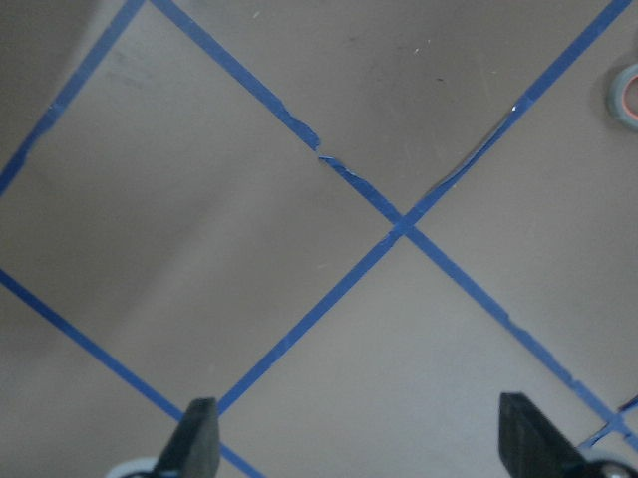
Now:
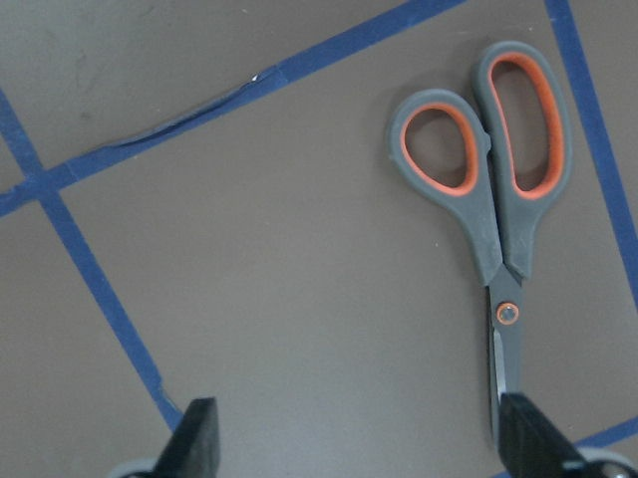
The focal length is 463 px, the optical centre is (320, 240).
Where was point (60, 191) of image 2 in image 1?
[415, 224]
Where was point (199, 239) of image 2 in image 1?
[508, 219]
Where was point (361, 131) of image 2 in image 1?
[590, 111]
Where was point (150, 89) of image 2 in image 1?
[451, 142]
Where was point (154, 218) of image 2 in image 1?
[476, 218]
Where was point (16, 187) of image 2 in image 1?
[390, 232]
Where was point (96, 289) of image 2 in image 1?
[453, 274]
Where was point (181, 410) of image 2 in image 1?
[528, 330]
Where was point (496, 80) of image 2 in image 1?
out of view
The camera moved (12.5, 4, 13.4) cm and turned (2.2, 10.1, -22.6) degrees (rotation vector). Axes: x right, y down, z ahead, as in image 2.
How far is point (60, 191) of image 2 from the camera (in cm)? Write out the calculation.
Same point in image 1: (415, 224)
Lens distortion: small
With the camera's turn undone = (415, 224) rotated by (-2.2, -10.1, 22.6) degrees = (330, 263)
Shift in x = 330 − 60 = 270 px
Pixels from centre = 330 − 320 = 10 px
Depth = (focal length × move right − pixels from centre × move ahead) ÷ shift = (463 × 12.5 − 10 × 13.4) ÷ 270 = (5787.5 − 134) ÷ 270 = 5653.5 ÷ 270 = 20.9 cm
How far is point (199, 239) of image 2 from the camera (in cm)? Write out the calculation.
Same point in image 1: (508, 219)
Lens distortion: small
With the camera's turn undone = (508, 219) rotated by (-2.2, -10.1, 22.6) degrees = (411, 292)
Shift in x = 411 − 199 = 212 px
Pixels from centre = 411 − 320 = 91 px
Depth = (focal length × move right − pixels from centre × move ahead) ÷ shift = (463 × 12.5 − 91 × 13.4) ÷ 212 = (5787.5 − 1219.4) ÷ 212 = 4568.1 ÷ 212 = 21.5 cm
